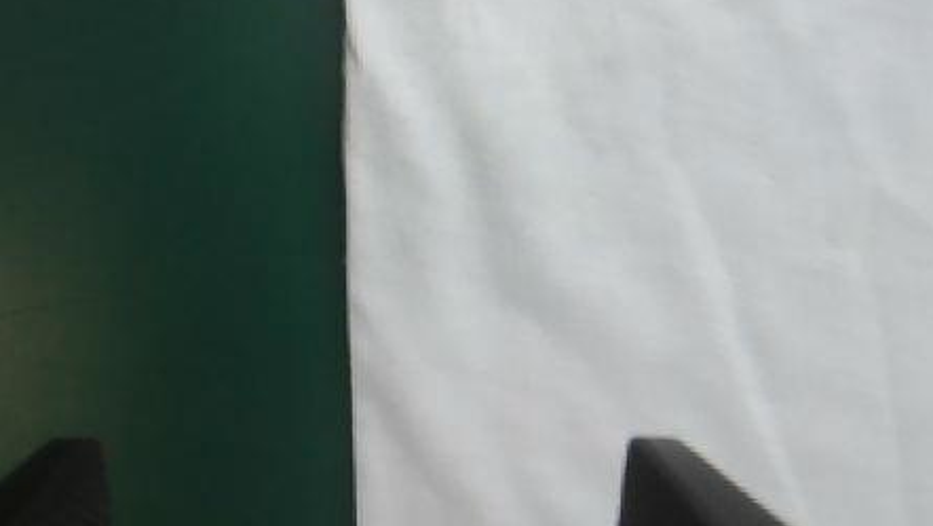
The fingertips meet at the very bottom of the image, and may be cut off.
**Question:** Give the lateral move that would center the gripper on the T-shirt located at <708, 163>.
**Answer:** 7.0 centimeters right.

